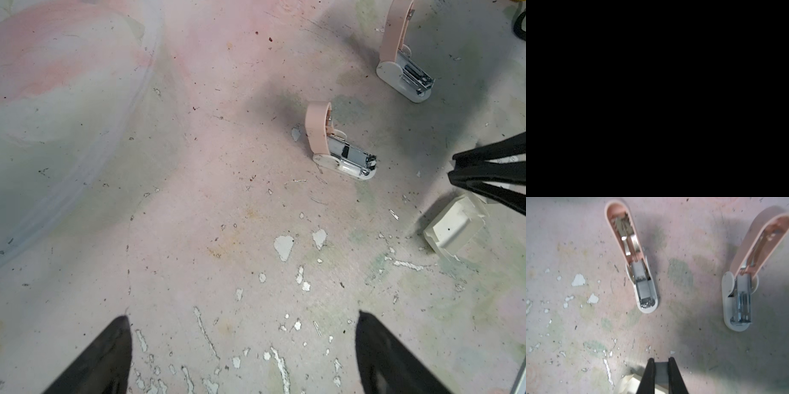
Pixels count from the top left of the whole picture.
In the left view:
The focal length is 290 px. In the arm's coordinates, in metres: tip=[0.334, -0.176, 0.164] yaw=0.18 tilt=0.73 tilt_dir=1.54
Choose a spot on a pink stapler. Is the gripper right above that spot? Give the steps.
Pink stapler: at (339, 143)
Spot straight below the gripper: (206, 271)
Offset right in the image ≈ 0.118 m
Offset up in the image ≈ 0.103 m
Image right, in the arm's axes = (cos(yaw), sin(yaw)) = (cos(0.18), sin(0.18)) = (0.984, 0.179)
Image up, in the arm's axes = (-sin(yaw), cos(yaw)) = (-0.179, 0.984)
Move = offset right * image right + offset up * image up = 0.118 * (0.984, 0.179) + 0.103 * (-0.179, 0.984) = (0.098, 0.122) m
Target = tip + move = (0.334, -0.176) + (0.098, 0.122) = (0.432, -0.054) m
Distance to move = sqrt(0.098^2 + 0.122^2) = 0.156 m
Lined up (within 0.02 m)? 0.156 >= 0.02, so no
